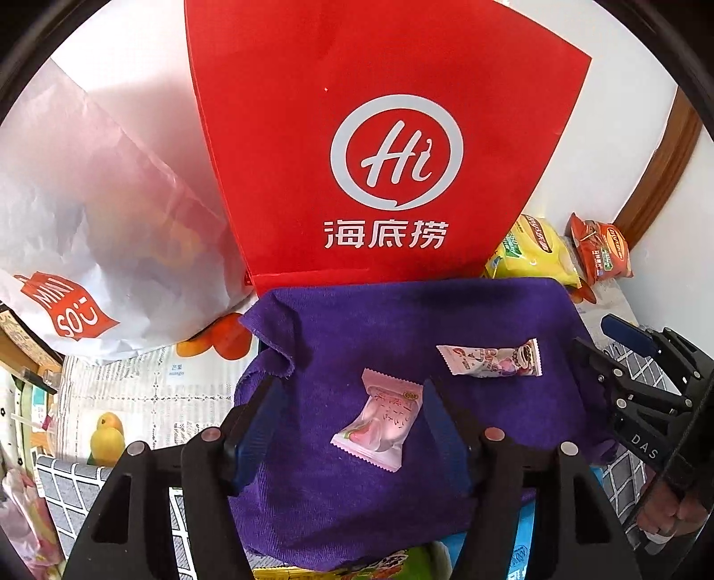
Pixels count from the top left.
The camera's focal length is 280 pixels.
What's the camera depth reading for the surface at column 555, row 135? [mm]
About 118 mm
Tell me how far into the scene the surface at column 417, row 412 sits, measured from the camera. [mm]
About 191 mm
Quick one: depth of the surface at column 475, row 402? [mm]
About 213 mm
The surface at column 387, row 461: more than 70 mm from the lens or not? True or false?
True
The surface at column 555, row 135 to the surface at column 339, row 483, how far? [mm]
About 290 mm
